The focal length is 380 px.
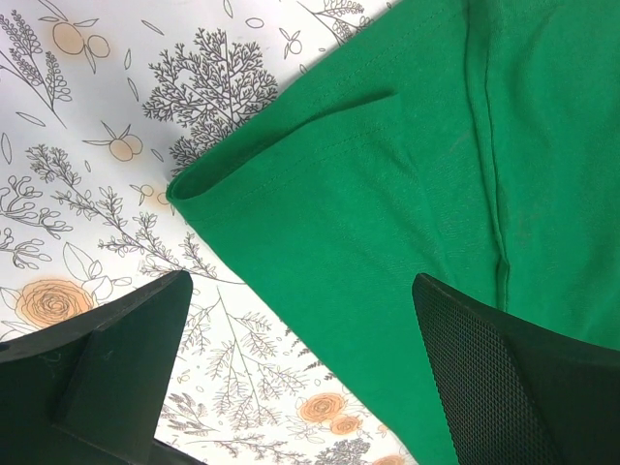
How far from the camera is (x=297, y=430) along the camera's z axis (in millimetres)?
329

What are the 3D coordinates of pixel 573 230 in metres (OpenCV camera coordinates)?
(0.183, -0.004, 0.254)

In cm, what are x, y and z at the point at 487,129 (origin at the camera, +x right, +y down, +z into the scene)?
(10.0, -5.8, 20.4)

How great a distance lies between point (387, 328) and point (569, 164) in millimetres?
156

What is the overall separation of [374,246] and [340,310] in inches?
2.06

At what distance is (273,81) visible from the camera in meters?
0.174

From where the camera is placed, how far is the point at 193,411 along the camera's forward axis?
286 millimetres

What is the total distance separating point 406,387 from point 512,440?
0.845 ft

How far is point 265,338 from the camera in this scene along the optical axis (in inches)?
10.28

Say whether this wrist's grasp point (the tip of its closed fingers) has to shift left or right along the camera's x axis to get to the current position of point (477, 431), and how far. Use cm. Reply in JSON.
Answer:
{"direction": "right", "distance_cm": 4.6}

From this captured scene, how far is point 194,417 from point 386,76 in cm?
27.2

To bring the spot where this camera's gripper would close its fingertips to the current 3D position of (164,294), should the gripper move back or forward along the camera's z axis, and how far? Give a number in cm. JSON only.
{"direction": "back", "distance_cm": 2.5}

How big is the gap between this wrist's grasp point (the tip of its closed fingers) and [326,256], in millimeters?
83

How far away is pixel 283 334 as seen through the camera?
262mm

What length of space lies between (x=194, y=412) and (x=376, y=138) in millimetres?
239

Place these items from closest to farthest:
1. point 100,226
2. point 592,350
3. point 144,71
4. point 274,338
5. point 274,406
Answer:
point 592,350
point 144,71
point 100,226
point 274,338
point 274,406

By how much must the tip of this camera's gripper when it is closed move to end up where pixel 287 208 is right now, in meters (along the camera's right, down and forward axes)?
(-0.007, -0.033, 0.057)

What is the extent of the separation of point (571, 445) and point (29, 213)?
0.220m

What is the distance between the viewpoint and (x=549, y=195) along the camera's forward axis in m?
0.234

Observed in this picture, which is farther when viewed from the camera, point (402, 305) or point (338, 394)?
point (338, 394)

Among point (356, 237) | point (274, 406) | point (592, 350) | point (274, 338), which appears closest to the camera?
point (592, 350)

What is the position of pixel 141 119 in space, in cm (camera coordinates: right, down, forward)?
(-7.3, -5.3, 17.1)

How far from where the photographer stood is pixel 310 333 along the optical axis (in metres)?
0.262

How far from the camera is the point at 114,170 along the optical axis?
18.0 cm

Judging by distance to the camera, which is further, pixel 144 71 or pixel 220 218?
pixel 220 218

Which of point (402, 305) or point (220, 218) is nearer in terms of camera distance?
point (220, 218)

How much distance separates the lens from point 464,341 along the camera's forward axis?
103 millimetres
